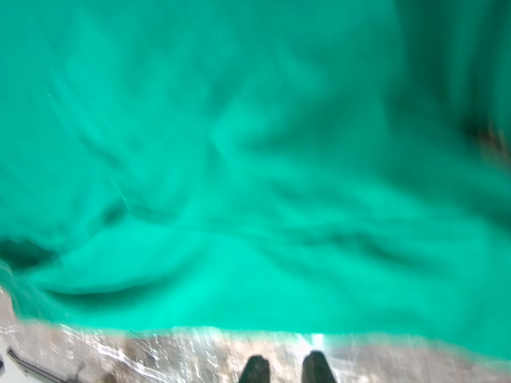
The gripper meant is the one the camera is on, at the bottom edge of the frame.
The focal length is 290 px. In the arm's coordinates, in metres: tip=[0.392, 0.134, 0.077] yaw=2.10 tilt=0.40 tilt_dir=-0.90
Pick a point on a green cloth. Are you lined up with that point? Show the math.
Green cloth: at (184, 128)
Going straight down, the gripper lands at: (335, 253)
Gap right in the picture ≈ -0.076 m
Gap up in the picture ≈ 0.052 m
Picture right, in the arm's axes = (cos(yaw), sin(yaw)) = (cos(2.10), sin(2.10)) = (-0.505, 0.863)
Picture up, in the arm's axes = (-sin(yaw), cos(yaw)) = (-0.863, -0.505)
Move = gap right · picture right + gap up · picture up = -0.076 · (-0.505, 0.863) + 0.052 · (-0.863, -0.505) = (-0.006, -0.092) m
New position = tip + move = (0.392, 0.134) + (-0.006, -0.092) = (0.386, 0.042) m
Length of the move = √((-0.006)² + (-0.092)²) = 0.092 m
Lined up (within 0.02 m)? 0.092 ≥ 0.02, so no
